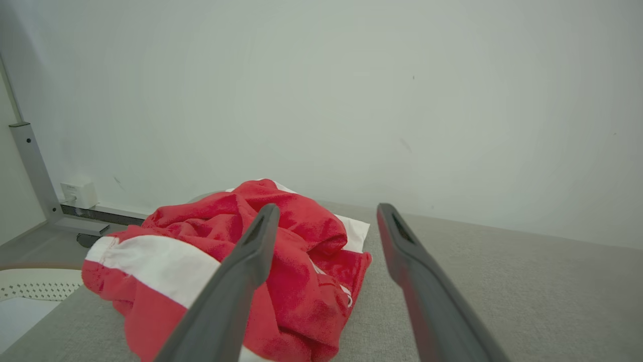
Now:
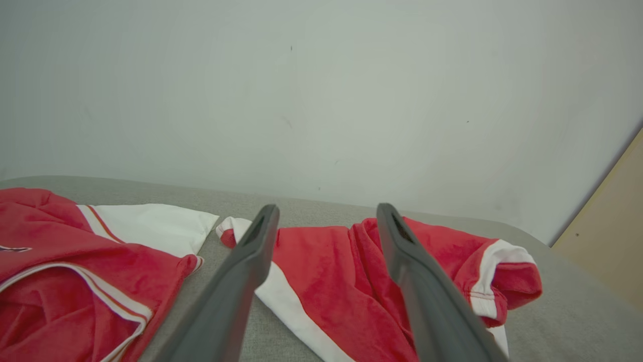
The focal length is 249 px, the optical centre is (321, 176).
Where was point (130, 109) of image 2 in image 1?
[276, 137]
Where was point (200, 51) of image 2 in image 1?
[331, 87]
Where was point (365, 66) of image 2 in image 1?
[483, 84]
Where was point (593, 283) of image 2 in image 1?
out of view
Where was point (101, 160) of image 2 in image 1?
[252, 176]
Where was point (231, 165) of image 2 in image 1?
[349, 182]
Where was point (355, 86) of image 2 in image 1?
[473, 105]
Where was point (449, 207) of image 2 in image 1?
[587, 234]
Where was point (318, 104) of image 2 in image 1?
[433, 125]
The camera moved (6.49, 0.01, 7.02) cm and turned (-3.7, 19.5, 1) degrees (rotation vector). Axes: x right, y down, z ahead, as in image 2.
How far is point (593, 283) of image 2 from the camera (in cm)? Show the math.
In image 1: out of view, so can't triangulate
Depth ≈ 40.6 cm
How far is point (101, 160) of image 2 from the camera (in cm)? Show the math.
In image 1: (252, 176)
Lens distortion: too large to triangulate
Depth ≈ 53.3 cm
